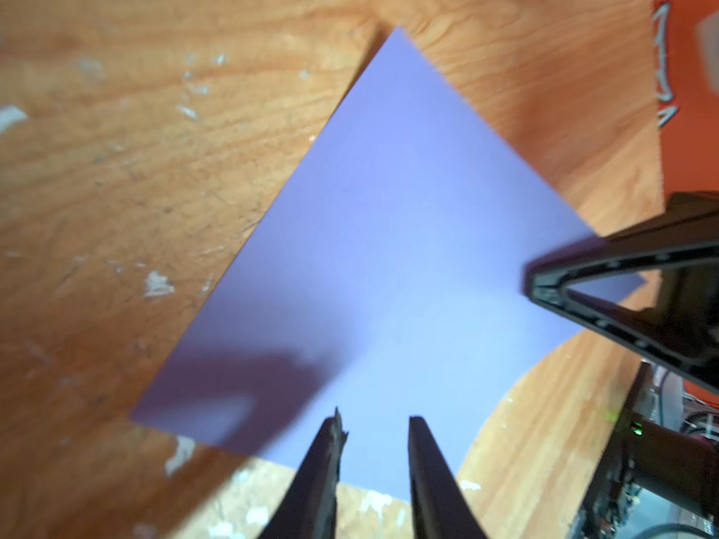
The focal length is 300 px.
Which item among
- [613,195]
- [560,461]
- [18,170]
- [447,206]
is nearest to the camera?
[18,170]

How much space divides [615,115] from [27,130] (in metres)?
0.387

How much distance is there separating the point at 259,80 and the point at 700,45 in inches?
22.72

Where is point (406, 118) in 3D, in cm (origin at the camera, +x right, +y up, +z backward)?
(2.0, 5.9, -12.3)

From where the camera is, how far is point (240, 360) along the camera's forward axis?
0.096 meters

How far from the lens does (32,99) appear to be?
0.068m

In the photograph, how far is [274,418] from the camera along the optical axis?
0.337 ft

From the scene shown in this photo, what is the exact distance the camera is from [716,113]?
375 mm

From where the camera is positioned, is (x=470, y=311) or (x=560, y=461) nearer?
(x=470, y=311)

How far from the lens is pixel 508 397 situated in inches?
7.31

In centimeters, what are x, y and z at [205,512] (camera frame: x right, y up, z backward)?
(-4.5, -6.7, -9.3)

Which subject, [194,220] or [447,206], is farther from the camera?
[447,206]

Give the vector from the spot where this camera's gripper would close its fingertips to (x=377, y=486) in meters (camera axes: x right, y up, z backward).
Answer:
(0.004, -0.038, -0.033)

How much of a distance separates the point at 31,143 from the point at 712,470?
0.490 metres

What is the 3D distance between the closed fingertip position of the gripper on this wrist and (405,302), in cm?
4.9

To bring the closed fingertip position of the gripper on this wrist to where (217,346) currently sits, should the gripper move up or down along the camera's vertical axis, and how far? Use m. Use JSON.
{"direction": "up", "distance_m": 0.027}

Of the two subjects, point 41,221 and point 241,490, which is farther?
point 241,490

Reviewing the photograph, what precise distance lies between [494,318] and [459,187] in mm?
67

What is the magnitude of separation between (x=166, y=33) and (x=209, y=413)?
99 millimetres

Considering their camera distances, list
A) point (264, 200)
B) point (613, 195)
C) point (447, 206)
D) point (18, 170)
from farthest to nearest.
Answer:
point (613, 195) > point (447, 206) > point (264, 200) > point (18, 170)

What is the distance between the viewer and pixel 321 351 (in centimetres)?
11.1

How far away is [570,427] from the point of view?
0.807 ft

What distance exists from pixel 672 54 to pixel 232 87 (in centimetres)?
58.2

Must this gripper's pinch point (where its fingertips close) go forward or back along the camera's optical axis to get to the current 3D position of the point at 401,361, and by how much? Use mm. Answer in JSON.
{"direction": "forward", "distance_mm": 33}

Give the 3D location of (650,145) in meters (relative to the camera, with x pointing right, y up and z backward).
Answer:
(0.345, 0.138, -0.338)

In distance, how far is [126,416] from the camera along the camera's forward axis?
81mm

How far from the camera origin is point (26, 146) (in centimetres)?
6.8
